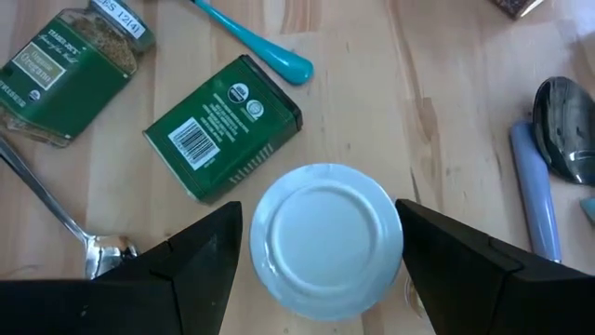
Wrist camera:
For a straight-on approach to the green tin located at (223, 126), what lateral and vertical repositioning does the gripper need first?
5.4 centimeters left, 1.4 centimeters up
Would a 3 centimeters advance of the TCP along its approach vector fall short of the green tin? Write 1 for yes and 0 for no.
1
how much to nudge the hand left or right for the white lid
0.2 centimeters left
